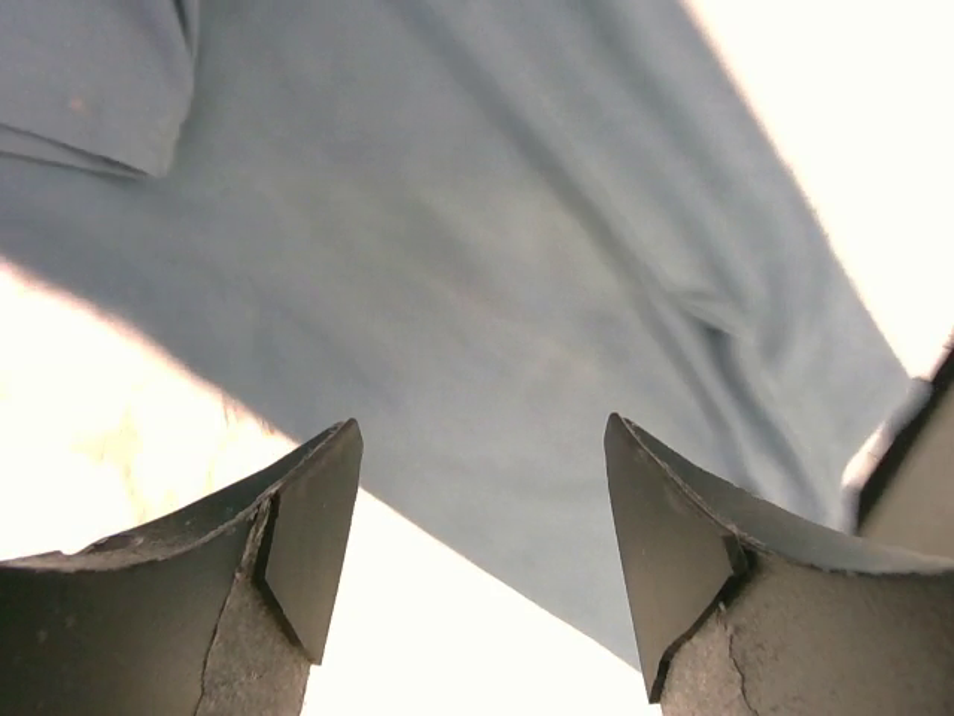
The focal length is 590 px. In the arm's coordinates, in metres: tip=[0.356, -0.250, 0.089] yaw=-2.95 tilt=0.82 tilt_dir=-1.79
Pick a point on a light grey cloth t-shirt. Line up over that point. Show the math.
Light grey cloth t-shirt: at (474, 230)
Going straight down, the gripper lands at: (406, 386)
Offset right in the picture ≈ 0.027 m
Offset up in the picture ≈ 0.056 m
Picture right, in the arm's axes = (cos(yaw), sin(yaw)) = (cos(-2.95), sin(-2.95)) = (-0.982, -0.190)
Picture up, in the arm's axes = (-sin(yaw), cos(yaw)) = (0.190, -0.982)
Move = offset right * picture right + offset up * picture up = 0.027 * (-0.982, -0.190) + 0.056 * (0.190, -0.982) = (-0.016, -0.060) m
New position = tip + move = (0.356, -0.250) + (-0.016, -0.060) = (0.340, -0.310) m
Distance to move = sqrt((-0.016)^2 + (-0.060)^2) = 0.062 m
Lined up already (within 0.02 m)? 0.062 >= 0.02, so no
